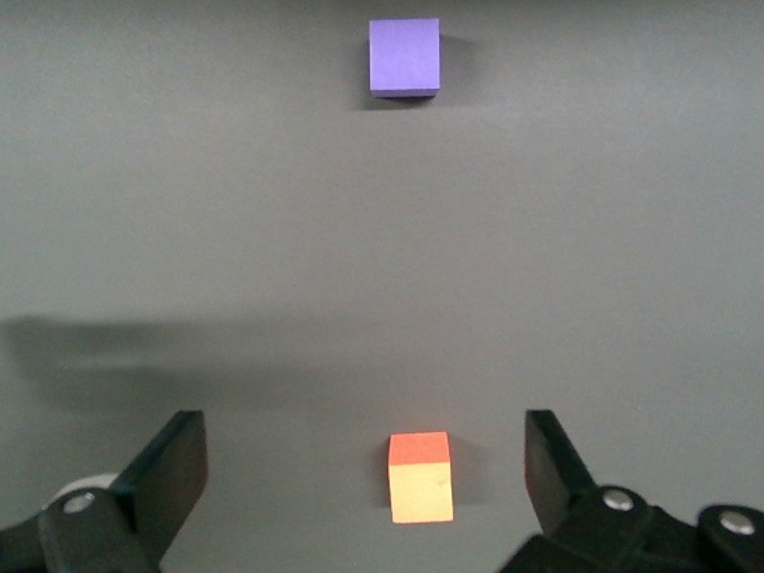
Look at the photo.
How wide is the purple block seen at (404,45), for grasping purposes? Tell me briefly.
roughly 60 millimetres
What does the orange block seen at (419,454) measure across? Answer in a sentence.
That'd be about 59 millimetres.
